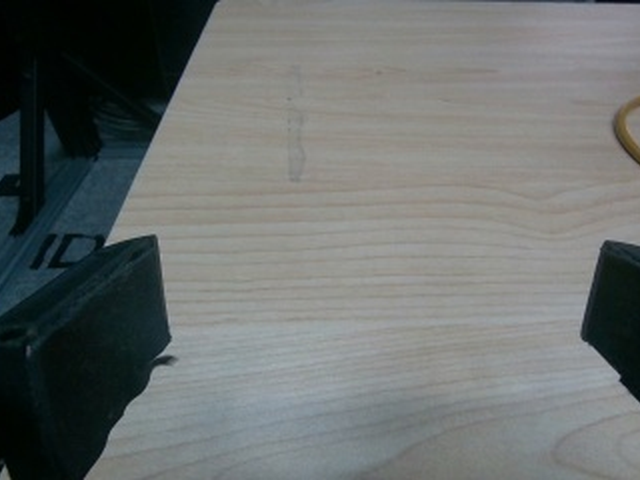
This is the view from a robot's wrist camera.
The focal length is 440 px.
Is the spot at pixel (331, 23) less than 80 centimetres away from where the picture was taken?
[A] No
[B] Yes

B

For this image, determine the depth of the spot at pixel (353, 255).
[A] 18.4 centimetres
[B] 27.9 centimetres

A

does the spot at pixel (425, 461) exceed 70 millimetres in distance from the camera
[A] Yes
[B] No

A

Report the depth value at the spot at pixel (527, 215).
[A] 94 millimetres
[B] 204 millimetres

B

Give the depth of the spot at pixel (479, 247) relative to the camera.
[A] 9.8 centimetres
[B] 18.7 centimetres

B

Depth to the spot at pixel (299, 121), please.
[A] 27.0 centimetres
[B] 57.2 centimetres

A

